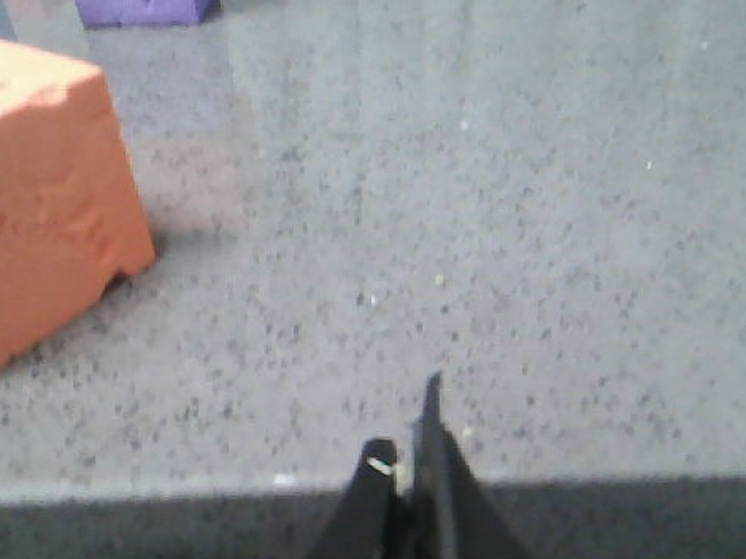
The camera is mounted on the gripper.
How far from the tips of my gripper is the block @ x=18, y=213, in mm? ~129 millimetres
